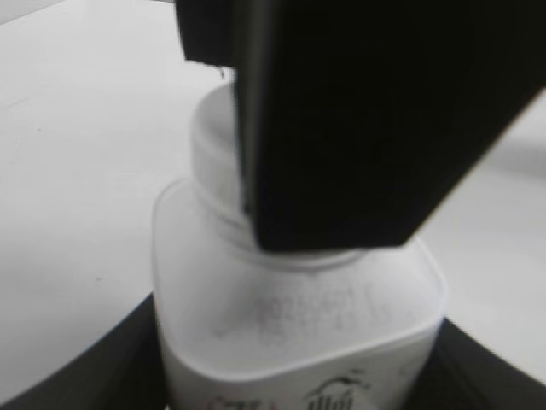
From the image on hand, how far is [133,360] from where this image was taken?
8.3 centimetres

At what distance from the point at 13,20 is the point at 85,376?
51.5 cm

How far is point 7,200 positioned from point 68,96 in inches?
5.10

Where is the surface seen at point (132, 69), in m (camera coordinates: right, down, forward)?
(-0.128, -0.111, 0.385)

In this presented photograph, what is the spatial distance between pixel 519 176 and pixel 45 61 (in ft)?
1.318

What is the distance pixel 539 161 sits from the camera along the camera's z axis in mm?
299

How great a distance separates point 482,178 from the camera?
0.279m

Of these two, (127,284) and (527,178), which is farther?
(527,178)

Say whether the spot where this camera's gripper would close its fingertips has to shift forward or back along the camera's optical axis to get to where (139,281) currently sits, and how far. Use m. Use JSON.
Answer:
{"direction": "forward", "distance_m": 0.072}

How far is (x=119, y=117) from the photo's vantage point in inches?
12.30

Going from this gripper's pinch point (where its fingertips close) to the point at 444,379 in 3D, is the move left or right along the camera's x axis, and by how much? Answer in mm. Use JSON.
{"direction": "right", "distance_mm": 30}

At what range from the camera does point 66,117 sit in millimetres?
308

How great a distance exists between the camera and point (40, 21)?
0.470 meters

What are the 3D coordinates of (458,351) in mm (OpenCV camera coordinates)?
(36, 31, 83)

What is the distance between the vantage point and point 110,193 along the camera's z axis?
0.242 m

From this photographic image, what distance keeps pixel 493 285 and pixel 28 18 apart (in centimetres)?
52.7

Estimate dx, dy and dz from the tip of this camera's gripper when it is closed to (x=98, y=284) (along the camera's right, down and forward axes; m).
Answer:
(-0.081, 0.006, 0.070)

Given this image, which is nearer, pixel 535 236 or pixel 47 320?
pixel 47 320

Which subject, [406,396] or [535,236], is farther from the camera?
[535,236]

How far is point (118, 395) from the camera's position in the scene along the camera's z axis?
0.075m

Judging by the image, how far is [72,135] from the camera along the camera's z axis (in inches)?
11.39

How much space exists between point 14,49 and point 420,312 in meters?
0.445

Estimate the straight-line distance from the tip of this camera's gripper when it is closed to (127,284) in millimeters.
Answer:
98

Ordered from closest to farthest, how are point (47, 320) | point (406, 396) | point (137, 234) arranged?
point (406, 396)
point (47, 320)
point (137, 234)

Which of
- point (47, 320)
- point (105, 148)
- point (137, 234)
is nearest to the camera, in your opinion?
point (47, 320)

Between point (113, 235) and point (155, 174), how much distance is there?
55mm

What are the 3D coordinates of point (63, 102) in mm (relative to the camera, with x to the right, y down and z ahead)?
(-162, -69, 327)
